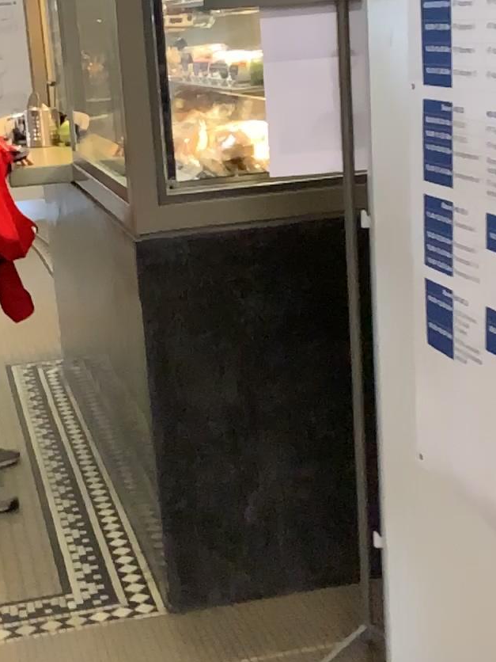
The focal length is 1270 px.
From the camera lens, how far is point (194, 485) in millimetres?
3024

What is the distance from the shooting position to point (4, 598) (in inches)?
129

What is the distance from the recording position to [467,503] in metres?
1.91

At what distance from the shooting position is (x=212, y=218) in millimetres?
2891

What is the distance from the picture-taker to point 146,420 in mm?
3036

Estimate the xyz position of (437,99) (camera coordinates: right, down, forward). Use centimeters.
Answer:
(27, -33, 185)

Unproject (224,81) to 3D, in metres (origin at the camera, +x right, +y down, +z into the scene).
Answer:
(-0.06, -0.65, 3.34)

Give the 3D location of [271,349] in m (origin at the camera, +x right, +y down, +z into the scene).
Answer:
(0.06, 0.04, 2.99)

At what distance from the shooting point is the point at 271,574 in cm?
311

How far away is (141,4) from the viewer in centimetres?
273

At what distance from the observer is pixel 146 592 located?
3258 millimetres

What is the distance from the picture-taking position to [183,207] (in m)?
2.87
